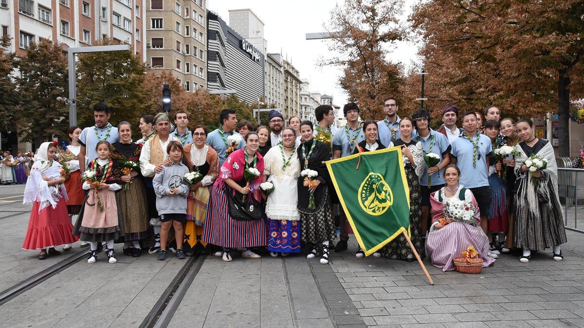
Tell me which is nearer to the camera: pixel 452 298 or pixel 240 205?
pixel 452 298

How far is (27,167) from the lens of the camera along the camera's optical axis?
2650 cm

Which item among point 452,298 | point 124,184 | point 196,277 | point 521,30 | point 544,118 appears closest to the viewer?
point 452,298

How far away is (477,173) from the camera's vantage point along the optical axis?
6.68m

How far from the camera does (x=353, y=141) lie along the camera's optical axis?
7.37m

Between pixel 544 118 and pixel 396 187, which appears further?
pixel 544 118

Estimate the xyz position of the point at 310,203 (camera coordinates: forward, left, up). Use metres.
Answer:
(6.66, -0.27, -0.58)

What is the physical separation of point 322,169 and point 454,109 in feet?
8.06

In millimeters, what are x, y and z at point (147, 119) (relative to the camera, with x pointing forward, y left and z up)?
(8250, 2606, 797)

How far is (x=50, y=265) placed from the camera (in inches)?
259

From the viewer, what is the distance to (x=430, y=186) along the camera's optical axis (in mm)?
6910

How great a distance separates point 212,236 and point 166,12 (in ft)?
183

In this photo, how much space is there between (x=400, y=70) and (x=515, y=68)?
1517 centimetres

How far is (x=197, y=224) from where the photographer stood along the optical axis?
7.06 meters

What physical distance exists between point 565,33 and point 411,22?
9.63m

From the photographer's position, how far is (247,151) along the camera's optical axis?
677cm

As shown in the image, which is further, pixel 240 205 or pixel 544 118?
pixel 544 118

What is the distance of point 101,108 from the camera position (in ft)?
24.5

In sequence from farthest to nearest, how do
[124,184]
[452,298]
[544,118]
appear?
1. [544,118]
2. [124,184]
3. [452,298]

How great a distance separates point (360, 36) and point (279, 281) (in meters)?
21.2

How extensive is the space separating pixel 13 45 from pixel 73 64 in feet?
66.0

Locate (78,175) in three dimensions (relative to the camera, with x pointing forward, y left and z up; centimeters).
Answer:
(760, 354, -19)

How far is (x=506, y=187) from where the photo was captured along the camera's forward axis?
7.11 metres
